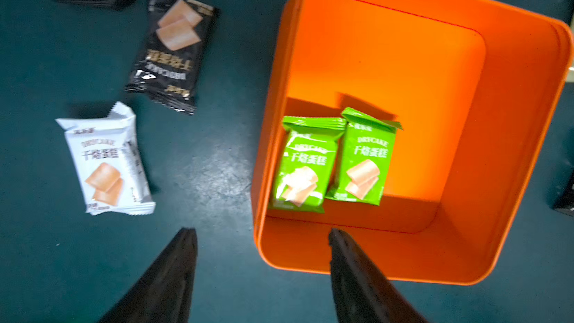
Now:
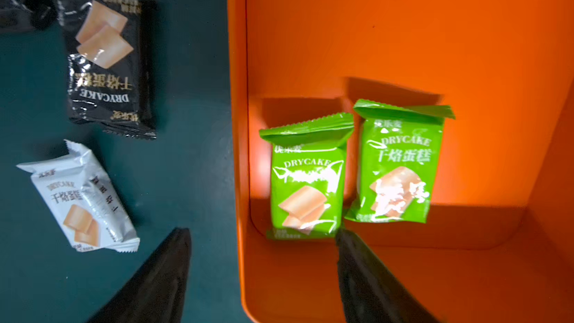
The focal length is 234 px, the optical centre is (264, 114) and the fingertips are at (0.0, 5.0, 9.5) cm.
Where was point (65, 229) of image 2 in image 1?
[85, 186]
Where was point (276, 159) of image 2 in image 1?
[290, 141]
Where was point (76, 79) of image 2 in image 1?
[147, 53]
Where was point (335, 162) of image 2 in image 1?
[329, 151]
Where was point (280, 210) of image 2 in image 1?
[283, 183]
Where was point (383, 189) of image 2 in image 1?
[355, 175]
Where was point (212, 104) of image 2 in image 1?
[242, 96]
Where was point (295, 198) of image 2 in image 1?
[296, 174]
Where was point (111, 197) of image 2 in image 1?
[138, 162]
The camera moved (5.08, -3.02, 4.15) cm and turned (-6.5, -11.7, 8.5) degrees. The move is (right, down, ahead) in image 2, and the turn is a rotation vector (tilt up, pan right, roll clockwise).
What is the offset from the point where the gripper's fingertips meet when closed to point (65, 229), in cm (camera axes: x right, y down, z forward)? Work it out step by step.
In image 1: (85, 186)
Lens distortion: small
Corrected for the turn = (85, 186) rotated by (6.5, 11.7, -8.5) degrees = (164, 170)
Disparity in x = 164 − 65 = 99 px
Pixels from centre = 164 − 264 = -100 px
Depth = (focal length × move right − pixels from centre × move ahead) / disparity = (234 × 5.08 − (-100) × 4.15) / 99 = (1188.72 − (-415)) / 99 = 1603.72 / 99 = 16.2 cm
Right of the camera ≈ -13.9 cm
Down from the camera ≈ 7.5 cm
From the fingertips = (right, down, depth) − fingertips = (-13.9, 7.5, 16.2) − (0.0, 5.0, 9.5) = (-13.9, 2.5, 6.7) cm
Between the fingers? no
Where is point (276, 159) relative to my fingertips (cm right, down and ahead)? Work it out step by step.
In image 1: (290, 141)
Lens distortion: small
Corrected for the turn = (290, 141) rotated by (6.5, 11.7, -8.5) degrees = (342, 107)
Disparity in x = 342 − 276 = 66 px
Pixels from centre = 342 − 264 = 78 px
Depth = (focal length × move right − pixels from centre × move ahead) / disparity = (234 × 5.08 − 78 × 4.15) / 66 = (1188.72 − 323.7) / 66 = 865.02 / 66 = 13.1 cm
Right of the camera = (x − centre x) × depth / focal length = (276 − 264) × 13.1 / 234 = 0.7 cm
Down from the camera = (y − centre y) × depth / focal length = (159 − 114) × 13.1 / 234 = 2.5 cm
From the fingertips = (right, down, depth) − fingertips = (0.7, 2.5, 13.1) − (0.0, 5.0, 9.5) = (0.7, -2.5, 3.6) cm
Between the fingers? no
